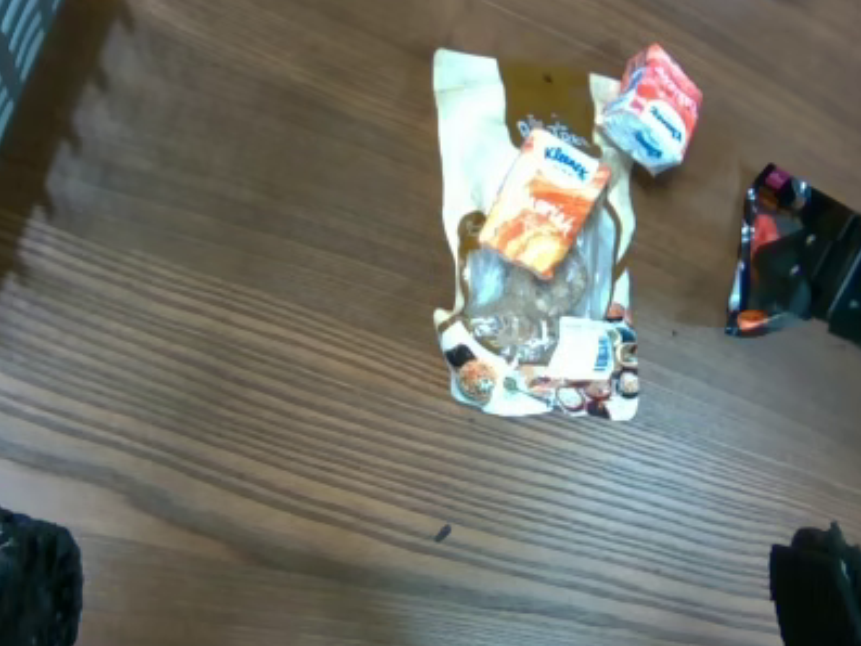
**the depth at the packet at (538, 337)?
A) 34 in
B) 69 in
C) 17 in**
C

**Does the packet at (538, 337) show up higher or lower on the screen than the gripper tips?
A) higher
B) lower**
A

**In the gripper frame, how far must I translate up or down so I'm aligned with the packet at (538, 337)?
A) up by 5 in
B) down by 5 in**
B

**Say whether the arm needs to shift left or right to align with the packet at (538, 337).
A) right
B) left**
A

